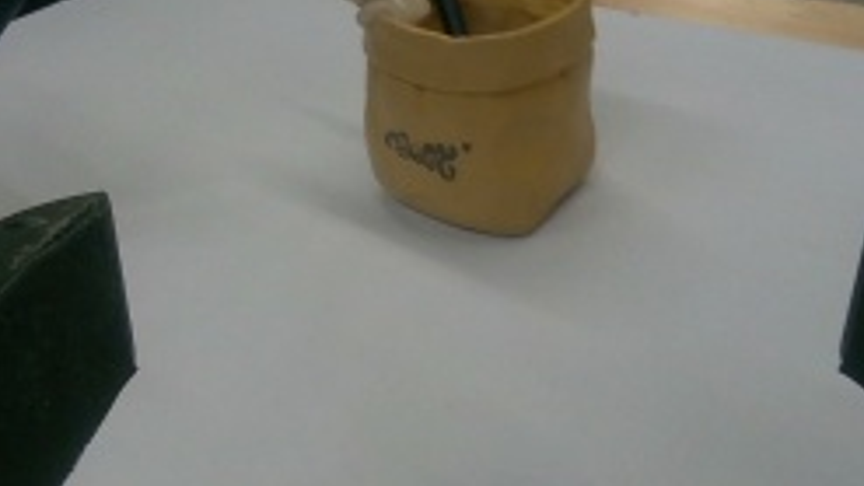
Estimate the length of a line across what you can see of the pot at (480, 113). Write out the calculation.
True size ≈ 7.6 cm
Edge pixels: (369, 94), (589, 94)
Size in the image = 589 − 369 = 220 px
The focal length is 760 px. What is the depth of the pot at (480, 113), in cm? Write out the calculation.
Depth = focal length × true size ÷ size in the image = 760 × 7.6 ÷ 220 = 26.3 cm
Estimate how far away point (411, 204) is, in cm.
28.6
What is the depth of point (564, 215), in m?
0.279
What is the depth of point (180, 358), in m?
0.246
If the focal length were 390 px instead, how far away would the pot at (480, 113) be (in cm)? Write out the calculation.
Depth = focal length × true size ÷ size in the image = 390 × 7.6 ÷ 220 = 13.5 cm
